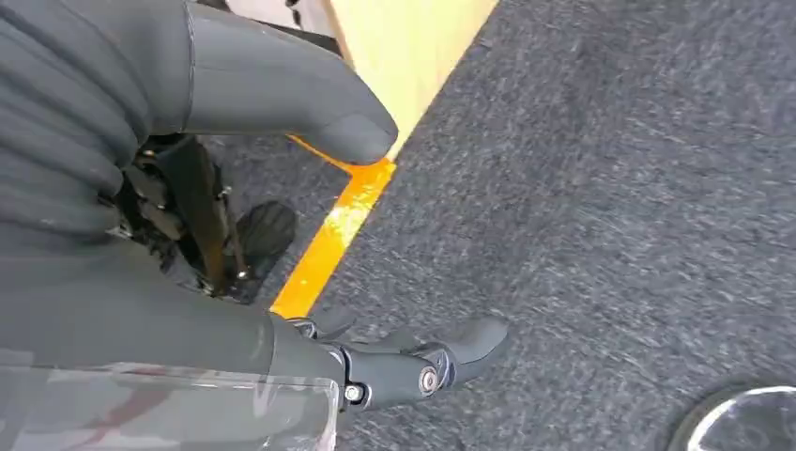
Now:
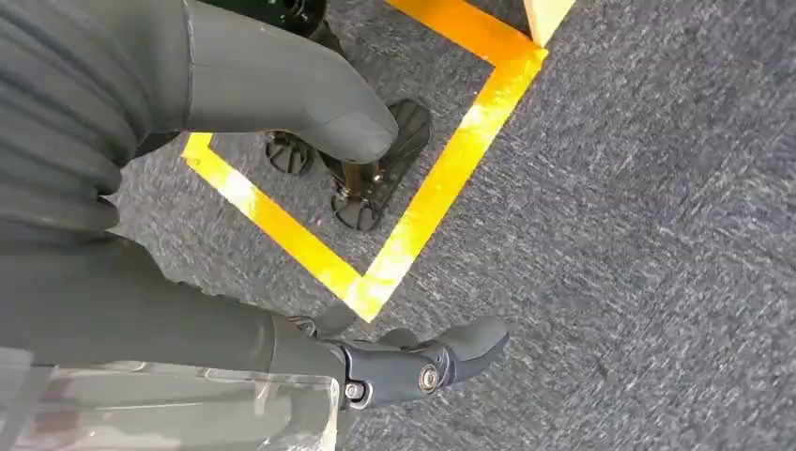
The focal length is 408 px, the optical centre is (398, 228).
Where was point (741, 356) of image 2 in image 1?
[563, 414]
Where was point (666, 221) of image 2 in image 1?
[496, 303]
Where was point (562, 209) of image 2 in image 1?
[415, 298]
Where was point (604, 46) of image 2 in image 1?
[437, 164]
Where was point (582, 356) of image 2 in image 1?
[443, 435]
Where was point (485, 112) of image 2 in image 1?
[345, 214]
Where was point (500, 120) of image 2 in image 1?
[358, 221]
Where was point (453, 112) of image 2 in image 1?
[317, 213]
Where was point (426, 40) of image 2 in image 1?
[291, 151]
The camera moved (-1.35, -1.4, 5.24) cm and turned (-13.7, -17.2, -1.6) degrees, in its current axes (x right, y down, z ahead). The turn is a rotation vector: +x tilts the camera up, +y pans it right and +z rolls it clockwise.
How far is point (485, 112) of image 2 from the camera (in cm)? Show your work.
In image 1: (345, 214)
Lens distortion: small
Corrected for the turn = (345, 214) rotated by (13.7, 17.2, 1.6) degrees = (471, 113)
Shift in x = 471 - 485 = -14 px
Pixels from centre = 471 - 398 = 73 px
Depth = (focal length × move right - pixels from centre × move ahead) / shift = (408 × (-1.35) - 73 × 5.24) / (-14) = (-550.8 - 382.52) / (-14) = -933.32 / (-14) = 66.7 cm
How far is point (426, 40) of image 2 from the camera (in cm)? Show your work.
In image 1: (291, 151)
Lens distortion: small
Corrected for the turn = (291, 151) rotated by (13.7, 17.2, 1.6) degrees = (417, 45)
Shift in x = 417 - 426 = -9 px, too small to triangulate
Depth ≈ 70.6 cm
